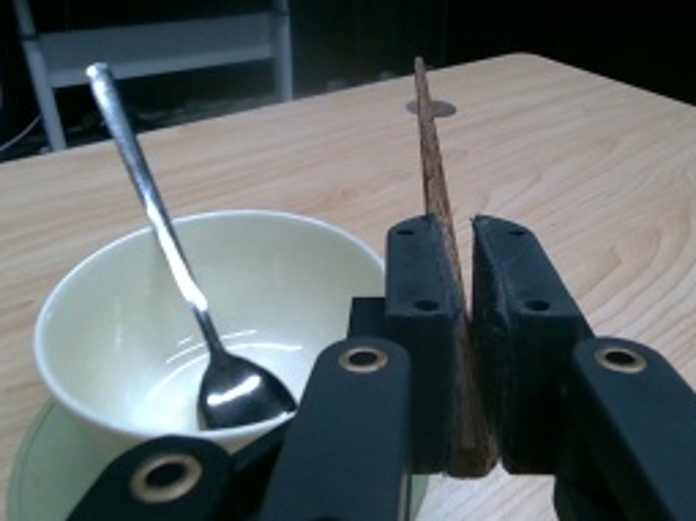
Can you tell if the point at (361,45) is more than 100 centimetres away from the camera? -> Yes.
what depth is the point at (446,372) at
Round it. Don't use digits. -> Eight centimetres.
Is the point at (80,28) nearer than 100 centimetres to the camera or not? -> No.
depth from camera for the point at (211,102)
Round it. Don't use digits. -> Two hundred seven centimetres.
